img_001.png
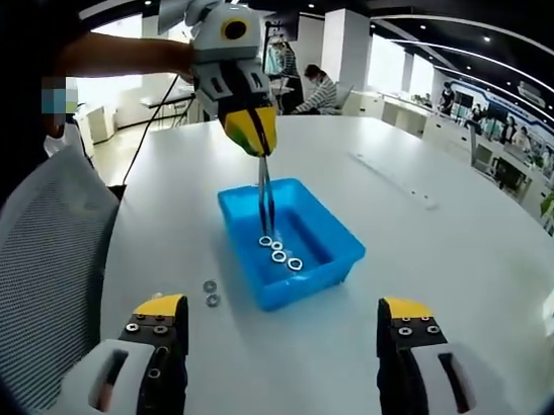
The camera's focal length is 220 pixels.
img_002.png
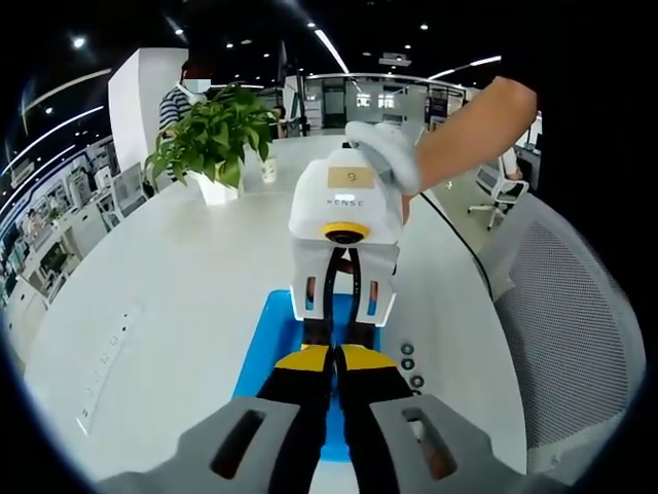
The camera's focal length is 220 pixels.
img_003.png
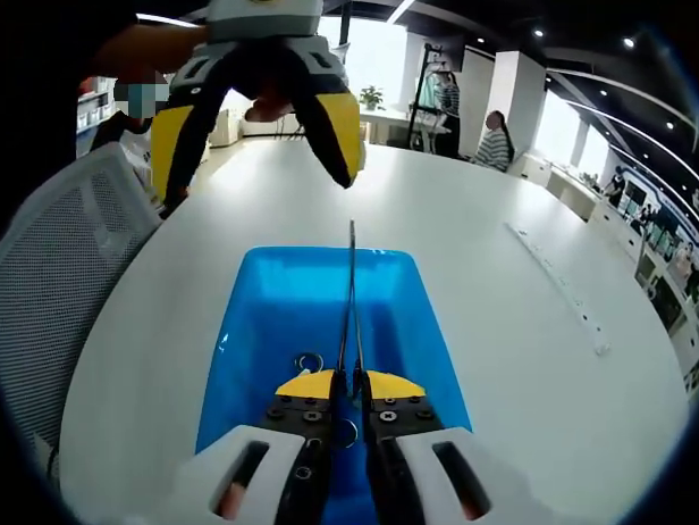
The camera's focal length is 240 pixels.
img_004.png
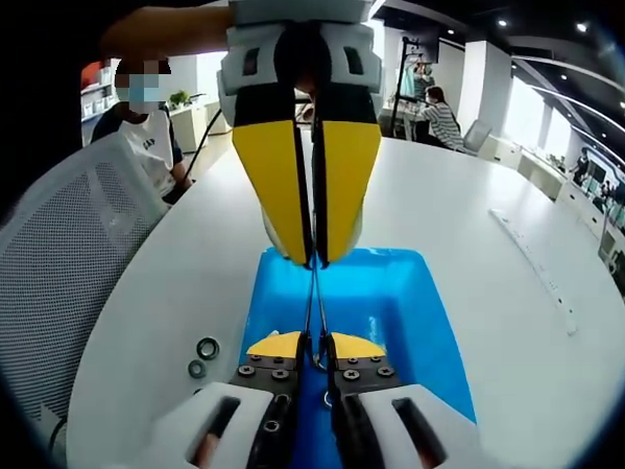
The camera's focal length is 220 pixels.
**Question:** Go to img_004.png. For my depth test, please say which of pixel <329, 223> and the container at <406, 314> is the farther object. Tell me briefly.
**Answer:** the container at <406, 314>

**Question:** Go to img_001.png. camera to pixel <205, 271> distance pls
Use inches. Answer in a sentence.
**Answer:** That's 9.4 in.

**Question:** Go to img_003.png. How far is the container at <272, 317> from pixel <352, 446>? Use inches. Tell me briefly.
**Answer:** Approximately 4.4 in.

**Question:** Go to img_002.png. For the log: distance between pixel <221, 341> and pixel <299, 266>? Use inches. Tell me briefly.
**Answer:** ~6.7 in

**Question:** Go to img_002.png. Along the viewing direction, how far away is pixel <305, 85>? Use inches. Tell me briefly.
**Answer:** About 185.6 in.

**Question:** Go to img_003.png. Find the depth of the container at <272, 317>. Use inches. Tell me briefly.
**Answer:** Maybe 7.1 in.

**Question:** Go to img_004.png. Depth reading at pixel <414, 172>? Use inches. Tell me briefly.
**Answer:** Looks like 17.3 in.

